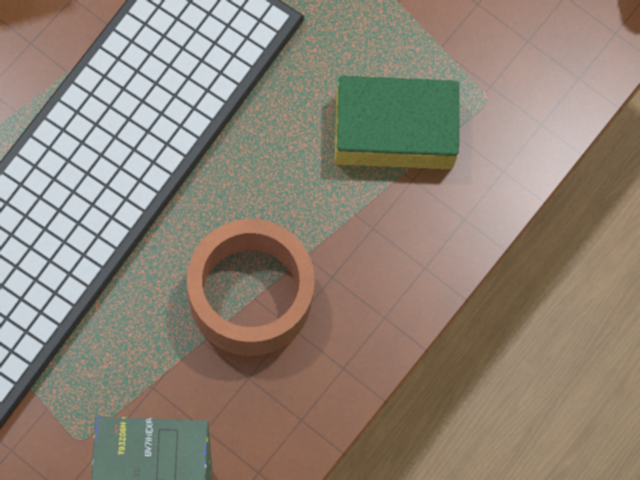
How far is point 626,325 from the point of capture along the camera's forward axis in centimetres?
211.1

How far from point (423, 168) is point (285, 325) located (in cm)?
19.2

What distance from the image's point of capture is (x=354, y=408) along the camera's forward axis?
1.384 meters

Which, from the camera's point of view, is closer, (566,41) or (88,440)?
(88,440)

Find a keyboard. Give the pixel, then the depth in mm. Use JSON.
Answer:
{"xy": [116, 160], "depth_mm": 1417}

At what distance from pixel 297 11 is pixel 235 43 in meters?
0.061

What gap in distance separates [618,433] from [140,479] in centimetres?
103.2

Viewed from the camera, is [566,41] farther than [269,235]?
Yes

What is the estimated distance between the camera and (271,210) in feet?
4.686

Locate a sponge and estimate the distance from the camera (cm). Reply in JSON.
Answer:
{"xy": [397, 122], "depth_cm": 141.4}

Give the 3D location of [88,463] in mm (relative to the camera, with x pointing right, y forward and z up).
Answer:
(-180, 1362, -174)

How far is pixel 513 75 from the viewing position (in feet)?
4.834

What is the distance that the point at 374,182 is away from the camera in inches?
56.67

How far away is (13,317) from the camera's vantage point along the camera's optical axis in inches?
54.15

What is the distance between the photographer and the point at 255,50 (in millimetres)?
1450

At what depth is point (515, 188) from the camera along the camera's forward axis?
1444 mm

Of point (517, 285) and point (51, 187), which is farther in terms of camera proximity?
point (517, 285)

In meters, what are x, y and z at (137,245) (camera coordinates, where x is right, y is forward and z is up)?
(-0.147, 1.415, -0.004)

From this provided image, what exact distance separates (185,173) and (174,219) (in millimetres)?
38
